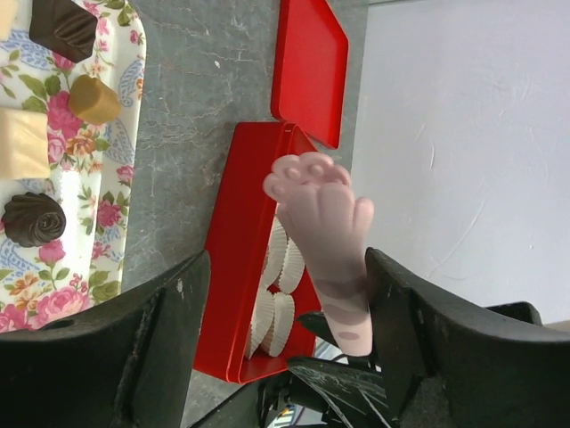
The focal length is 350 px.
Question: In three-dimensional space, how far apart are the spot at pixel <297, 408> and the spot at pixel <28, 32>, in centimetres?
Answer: Approximately 57.8 centimetres

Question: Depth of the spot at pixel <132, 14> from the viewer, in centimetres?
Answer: Approximately 21.4 centimetres

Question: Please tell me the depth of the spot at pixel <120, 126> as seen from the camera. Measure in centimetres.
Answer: Approximately 22.4 centimetres

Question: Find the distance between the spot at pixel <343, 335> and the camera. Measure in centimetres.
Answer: Approximately 15.1 centimetres

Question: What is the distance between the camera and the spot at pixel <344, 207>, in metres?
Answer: Approximately 0.108 metres

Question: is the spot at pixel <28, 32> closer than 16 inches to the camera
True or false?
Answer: True

